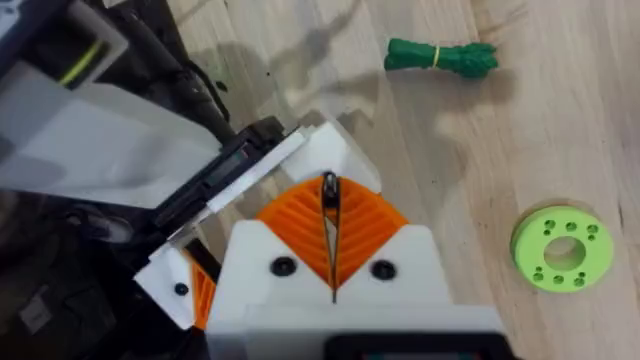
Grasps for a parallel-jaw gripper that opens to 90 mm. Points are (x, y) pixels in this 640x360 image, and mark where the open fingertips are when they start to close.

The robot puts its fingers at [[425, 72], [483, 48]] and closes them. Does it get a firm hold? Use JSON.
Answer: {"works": false, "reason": "too_narrow"}

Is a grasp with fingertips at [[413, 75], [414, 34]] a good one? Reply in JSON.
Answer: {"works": true}

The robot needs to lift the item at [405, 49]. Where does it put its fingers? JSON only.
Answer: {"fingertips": [[434, 80], [439, 35]]}

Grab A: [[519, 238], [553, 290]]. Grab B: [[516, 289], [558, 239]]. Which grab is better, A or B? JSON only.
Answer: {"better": "B", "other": "finger_hits_object"}

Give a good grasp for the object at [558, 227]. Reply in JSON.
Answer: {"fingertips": [[514, 280], [558, 244]]}

